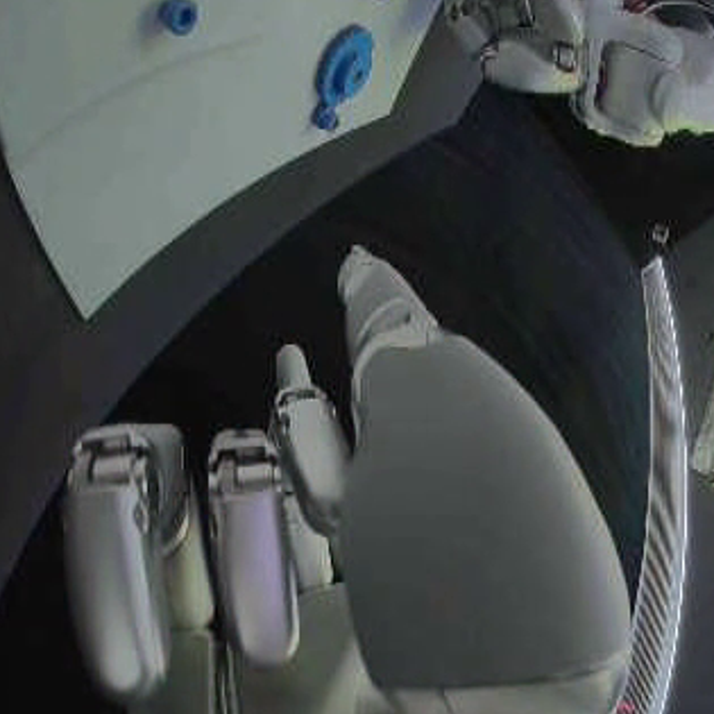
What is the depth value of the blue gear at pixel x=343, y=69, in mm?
Somewhere near 212 mm.
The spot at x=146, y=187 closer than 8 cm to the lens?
No
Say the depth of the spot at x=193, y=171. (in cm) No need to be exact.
The camera is 18 cm from the spot at x=193, y=171.
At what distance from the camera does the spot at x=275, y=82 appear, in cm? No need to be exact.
Depth: 19 cm.
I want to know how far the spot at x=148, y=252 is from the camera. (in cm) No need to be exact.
19 cm.
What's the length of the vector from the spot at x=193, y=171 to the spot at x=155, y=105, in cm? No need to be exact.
6 cm or so.
